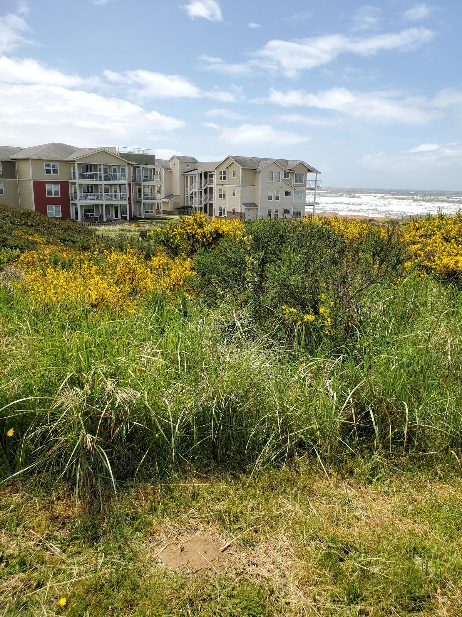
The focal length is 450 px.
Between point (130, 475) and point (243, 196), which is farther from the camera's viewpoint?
point (243, 196)

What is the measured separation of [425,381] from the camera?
13.8ft

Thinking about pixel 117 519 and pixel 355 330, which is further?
pixel 355 330

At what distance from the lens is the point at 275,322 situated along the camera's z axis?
5773mm

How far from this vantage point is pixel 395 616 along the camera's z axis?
7.91 ft

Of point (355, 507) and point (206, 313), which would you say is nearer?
point (355, 507)

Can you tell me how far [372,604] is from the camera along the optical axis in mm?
2486

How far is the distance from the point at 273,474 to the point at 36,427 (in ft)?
6.37

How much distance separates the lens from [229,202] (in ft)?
169

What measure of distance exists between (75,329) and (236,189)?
4779cm

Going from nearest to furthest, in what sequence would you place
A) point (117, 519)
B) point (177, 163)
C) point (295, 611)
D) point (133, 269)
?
point (295, 611) → point (117, 519) → point (133, 269) → point (177, 163)

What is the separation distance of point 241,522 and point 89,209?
157 ft

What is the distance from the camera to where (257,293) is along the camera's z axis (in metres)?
6.52

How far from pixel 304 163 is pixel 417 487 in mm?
52847

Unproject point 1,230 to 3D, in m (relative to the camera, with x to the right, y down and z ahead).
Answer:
(-10.03, -3.42, 19.45)

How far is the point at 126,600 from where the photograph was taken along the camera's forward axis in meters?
2.49

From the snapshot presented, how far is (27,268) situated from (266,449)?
7441 mm

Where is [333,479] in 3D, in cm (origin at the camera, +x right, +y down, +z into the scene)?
(82, 136, 353)

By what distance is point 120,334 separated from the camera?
4473 millimetres

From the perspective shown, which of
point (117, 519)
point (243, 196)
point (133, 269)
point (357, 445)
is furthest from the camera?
point (243, 196)

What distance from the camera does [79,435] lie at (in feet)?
11.1

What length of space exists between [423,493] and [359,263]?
3981 millimetres

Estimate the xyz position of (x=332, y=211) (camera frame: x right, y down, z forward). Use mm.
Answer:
(16386, -15762, 72188)
